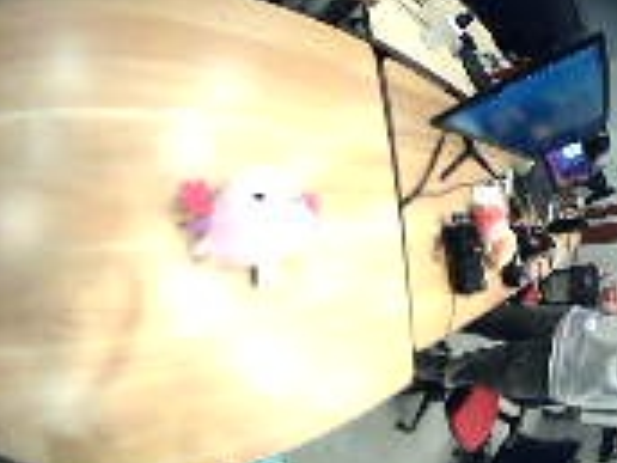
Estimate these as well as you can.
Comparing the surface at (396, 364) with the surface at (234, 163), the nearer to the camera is the surface at (234, 163).
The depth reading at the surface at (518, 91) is 36.1 centimeters.
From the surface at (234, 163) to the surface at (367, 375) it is 40.4 centimeters.
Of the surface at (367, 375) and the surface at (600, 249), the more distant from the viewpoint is the surface at (600, 249).
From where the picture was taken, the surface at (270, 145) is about 39.3 centimeters away.
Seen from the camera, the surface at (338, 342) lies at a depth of 41.4 centimeters.
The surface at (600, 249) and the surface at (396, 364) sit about 731.8 centimeters from each other.
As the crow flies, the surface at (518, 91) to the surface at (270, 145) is 45.5 centimeters.
